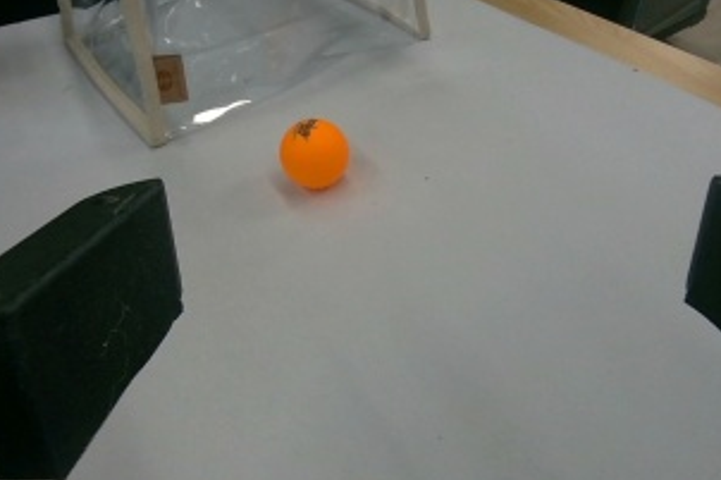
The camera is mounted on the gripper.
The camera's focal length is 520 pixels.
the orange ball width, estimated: 0.037 meters
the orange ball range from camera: 0.285 meters
